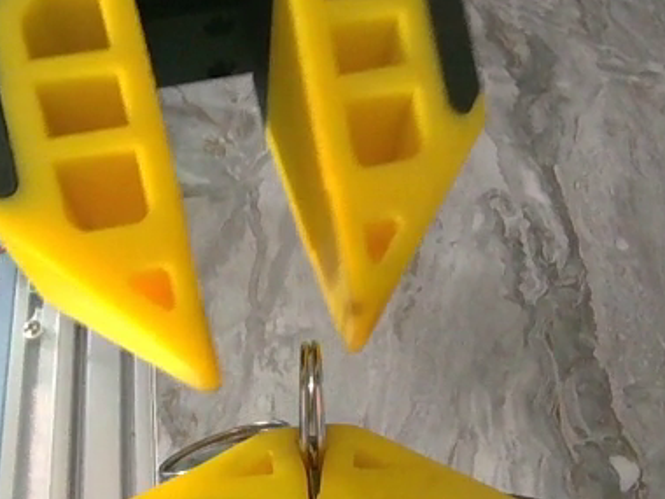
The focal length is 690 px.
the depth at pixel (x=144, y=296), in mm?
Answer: 91 millimeters.
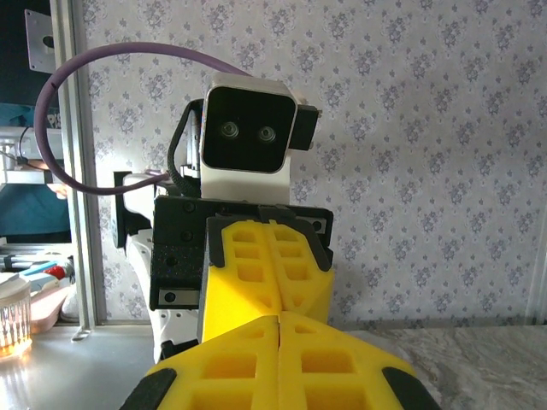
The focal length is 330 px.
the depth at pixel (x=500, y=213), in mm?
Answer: 747 millimeters.
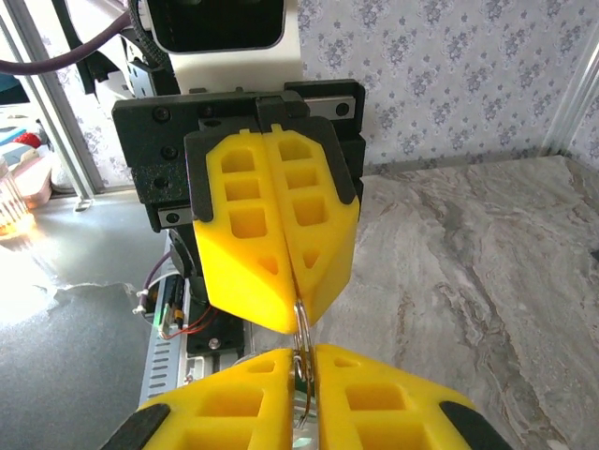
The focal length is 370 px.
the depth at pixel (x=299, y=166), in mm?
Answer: 117 millimeters.
